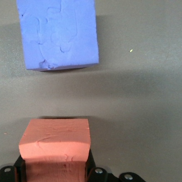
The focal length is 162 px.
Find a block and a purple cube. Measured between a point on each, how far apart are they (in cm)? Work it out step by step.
Block: pixel (55, 139), depth ≈ 13.5 cm
Purple cube: pixel (57, 35), depth ≈ 13.0 cm
Gap across the image ≈ 8.5 cm
Depth gap = 13.5 − 13.0 = 0.5 cm
Distance = √(gap across the image² + depth gap²) = √(8.5² + 0.5²) = 8.5 cm
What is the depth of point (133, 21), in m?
0.182
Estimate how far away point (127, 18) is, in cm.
18.2
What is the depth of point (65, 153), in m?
0.133
